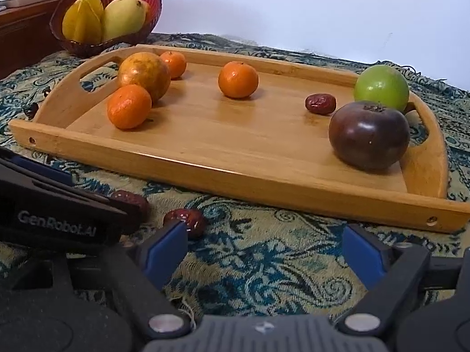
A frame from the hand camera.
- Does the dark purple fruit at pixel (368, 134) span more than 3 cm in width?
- Yes
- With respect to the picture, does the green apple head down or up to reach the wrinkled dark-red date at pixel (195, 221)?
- Down
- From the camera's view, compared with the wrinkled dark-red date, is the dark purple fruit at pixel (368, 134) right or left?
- Right
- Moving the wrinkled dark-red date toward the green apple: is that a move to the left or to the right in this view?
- Right
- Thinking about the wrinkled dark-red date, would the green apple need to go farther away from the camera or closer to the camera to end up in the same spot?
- Closer
